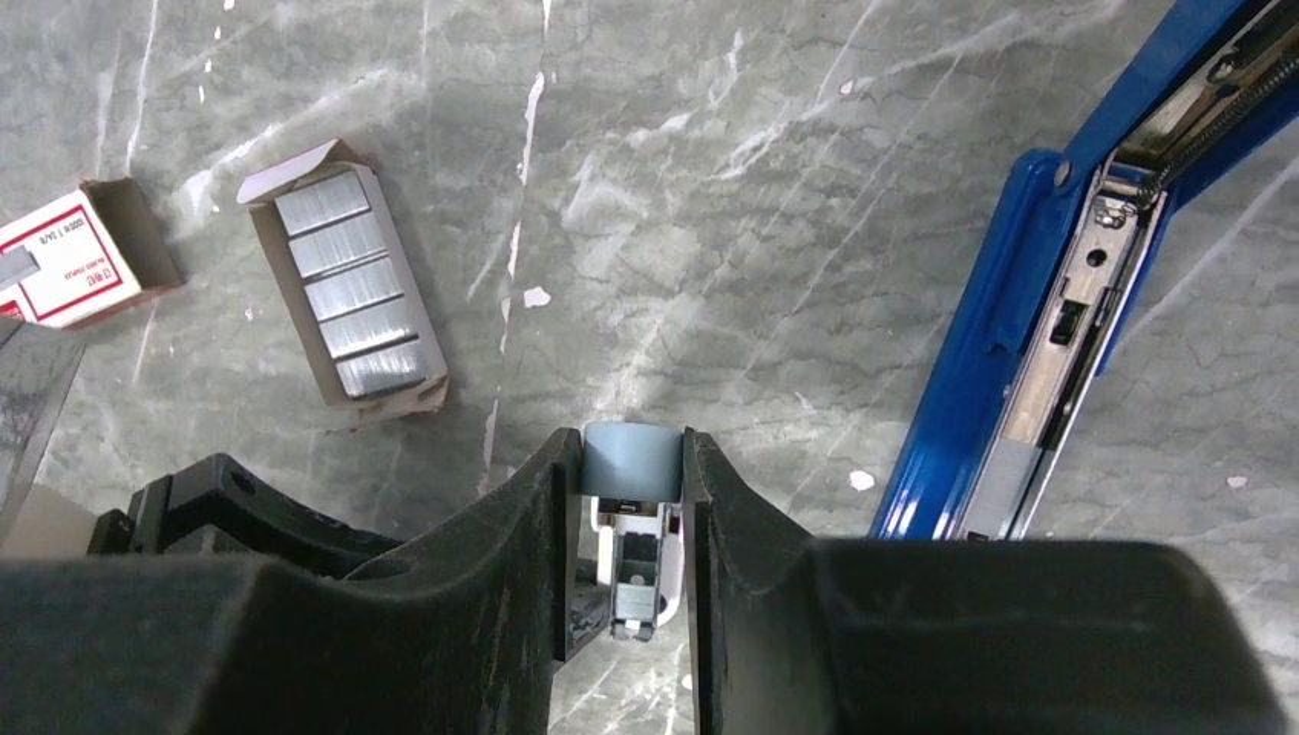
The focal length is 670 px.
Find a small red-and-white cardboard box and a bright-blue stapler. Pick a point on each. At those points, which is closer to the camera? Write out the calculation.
Small red-and-white cardboard box: at (69, 253), depth ≈ 21.5 cm
Bright-blue stapler: at (981, 352), depth ≈ 17.3 cm
Compare the depths: 17.3 < 21.5
Closer to the camera: bright-blue stapler
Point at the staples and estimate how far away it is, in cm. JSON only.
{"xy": [356, 291], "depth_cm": 20.9}
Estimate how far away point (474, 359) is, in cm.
21.4
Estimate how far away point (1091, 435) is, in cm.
18.2
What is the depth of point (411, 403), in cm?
21.3
